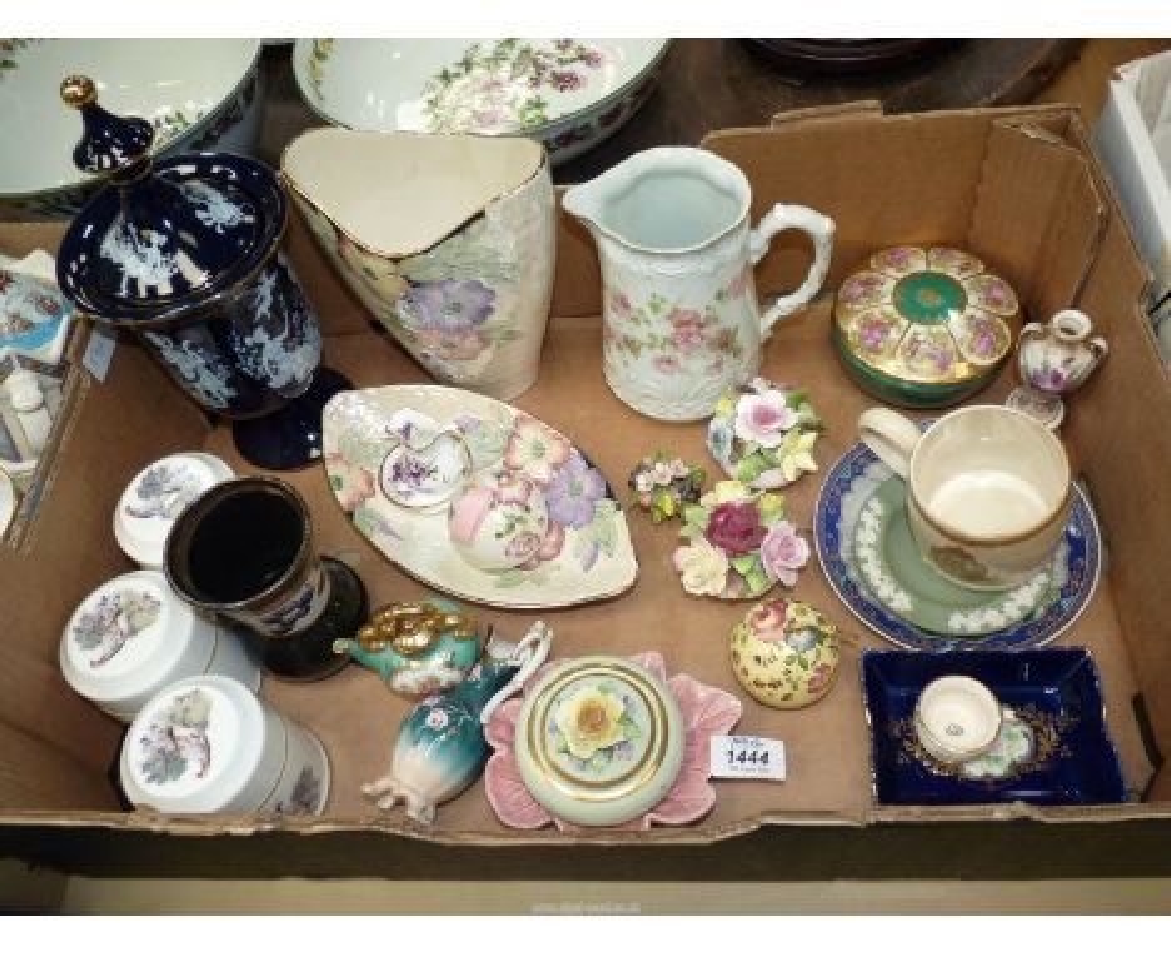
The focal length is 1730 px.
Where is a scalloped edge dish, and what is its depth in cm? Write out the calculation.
Position in the image: (491, 446)
Edge pixels: (324, 424), (636, 579)
Size in pixels = √((636 - 324)² + (579 - 424)²) = 348 px
Actual size ≈ 20.4 cm
Distance = focal length × actual size / size in pixels = 1730 × 20.4 / 348 = 101.4 cm
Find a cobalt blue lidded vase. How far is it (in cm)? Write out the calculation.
Position in the image: (198, 281)
Edge pixels: (63, 81), (319, 456)
Size in pixels = √((319 - 63)² + (456 - 81)²) = 454 px
Actual size ≈ 24.4 cm
Distance = focal length × actual size / size in pixels = 1730 × 24.4 / 454 = 93.0 cm
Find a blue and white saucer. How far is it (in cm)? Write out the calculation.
Position in the image: (912, 636)
Edge pixels: (814, 531), (1087, 604)
Size in pixels = √((1087 - 814)² + (604 - 531)²) = 283 px
Actual size ≈ 15.7 cm
Distance = focal length × actual size / size in pixels = 1730 × 15.7 / 283 = 96.0 cm
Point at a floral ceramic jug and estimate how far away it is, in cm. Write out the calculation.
Position in the image: (686, 276)
Edge pixels: (684, 148), (689, 419)
Size in pixels = √((689 - 684)² + (419 - 148)²) = 271 px
Actual size ≈ 15.4 cm
Distance = focal length × actual size / size in pixels = 1730 × 15.4 / 271 = 98.3 cm
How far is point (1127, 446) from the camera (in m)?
0.943
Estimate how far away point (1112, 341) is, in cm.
95.6
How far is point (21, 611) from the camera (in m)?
0.927
